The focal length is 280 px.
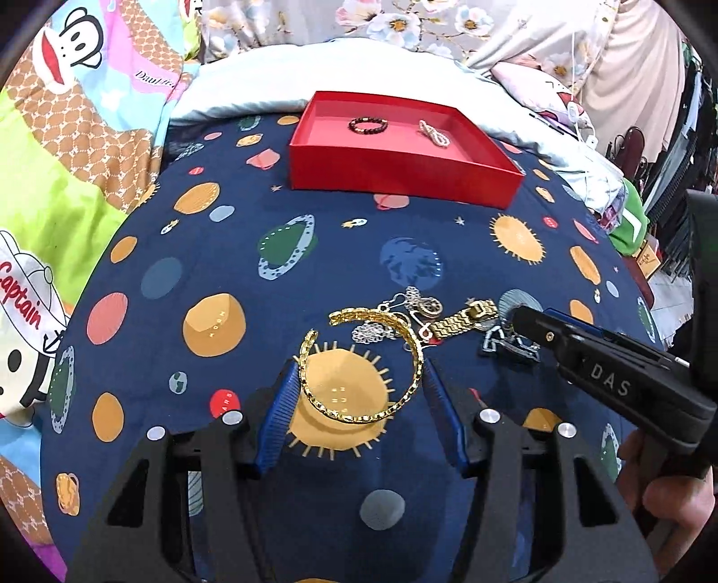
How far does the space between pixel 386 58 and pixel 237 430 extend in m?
1.153

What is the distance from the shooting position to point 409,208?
0.256 meters

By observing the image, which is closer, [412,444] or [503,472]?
[503,472]

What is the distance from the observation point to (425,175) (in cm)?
24.7

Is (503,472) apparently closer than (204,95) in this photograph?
Yes

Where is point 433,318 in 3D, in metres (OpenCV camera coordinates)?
(0.052, 0.019, 0.189)

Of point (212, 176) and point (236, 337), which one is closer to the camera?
point (236, 337)

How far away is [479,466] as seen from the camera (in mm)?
61

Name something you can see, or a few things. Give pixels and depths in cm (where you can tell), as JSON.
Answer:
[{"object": "open red box", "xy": [404, 175], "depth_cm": 24.7}, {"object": "pale blue quilt", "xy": [251, 93], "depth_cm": 37.0}, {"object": "navy planet-print bedspread", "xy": [224, 250], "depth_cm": 20.5}, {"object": "gold chain bangle", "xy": [359, 414]}, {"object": "dark beaded bracelet", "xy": [368, 124]}]

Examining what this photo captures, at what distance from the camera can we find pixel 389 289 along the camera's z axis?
200mm

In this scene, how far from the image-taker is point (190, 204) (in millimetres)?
238

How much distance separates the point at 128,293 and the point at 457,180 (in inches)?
12.70

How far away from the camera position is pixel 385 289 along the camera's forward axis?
199mm

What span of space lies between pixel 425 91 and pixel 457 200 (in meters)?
0.412

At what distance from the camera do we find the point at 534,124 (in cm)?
55.1

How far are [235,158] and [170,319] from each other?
231 mm

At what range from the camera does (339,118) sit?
388 mm

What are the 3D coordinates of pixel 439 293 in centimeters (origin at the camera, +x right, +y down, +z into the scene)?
(6.1, 0.1, 20.2)
